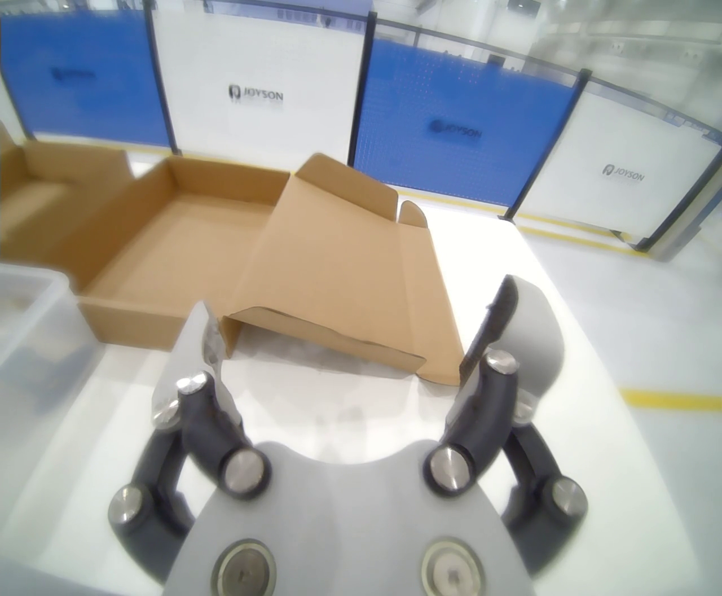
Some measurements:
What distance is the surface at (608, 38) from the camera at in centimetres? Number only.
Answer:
157.3
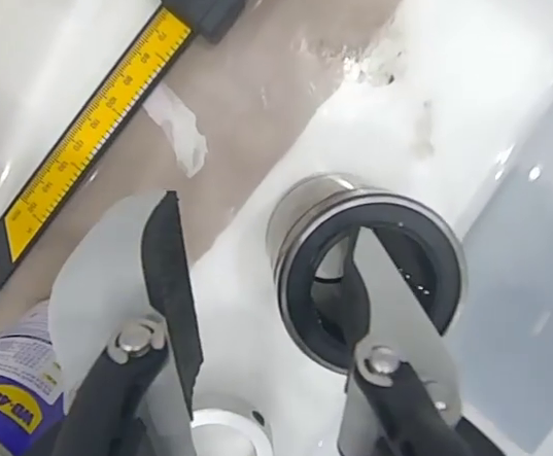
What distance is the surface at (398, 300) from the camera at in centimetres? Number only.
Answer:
10.9
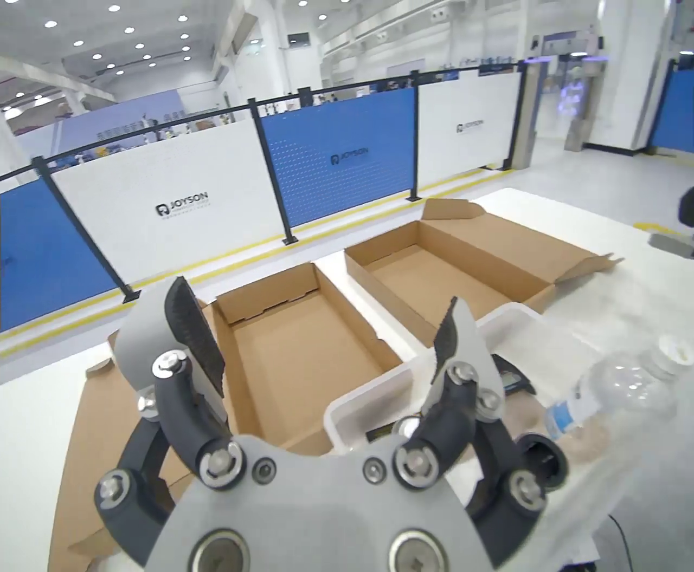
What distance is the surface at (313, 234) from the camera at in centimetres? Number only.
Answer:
261.1
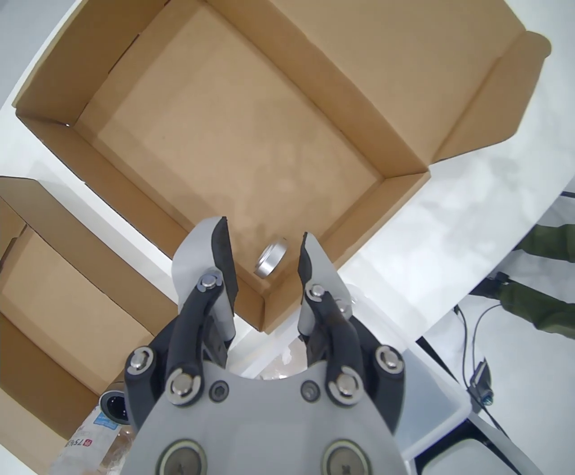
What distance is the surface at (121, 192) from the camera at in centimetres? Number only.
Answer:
21.1
